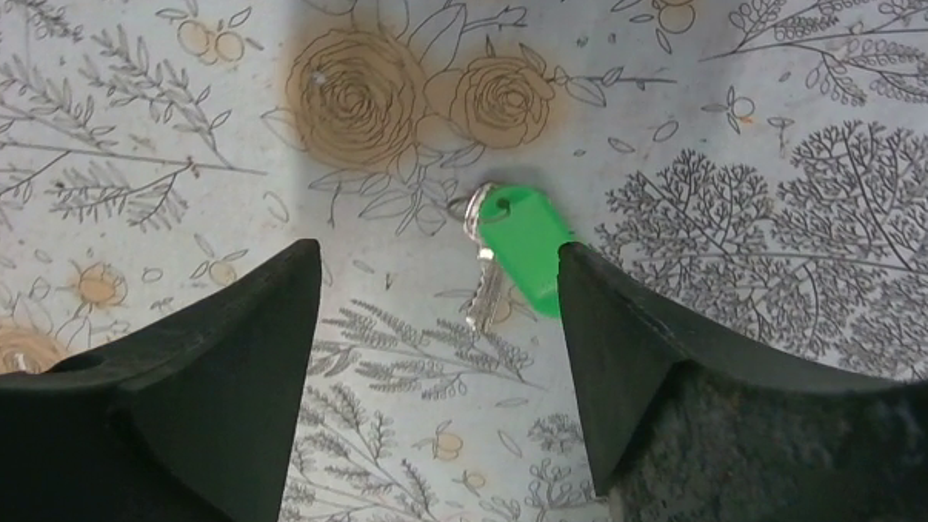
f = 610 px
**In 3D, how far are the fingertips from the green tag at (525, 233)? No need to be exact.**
~4cm.

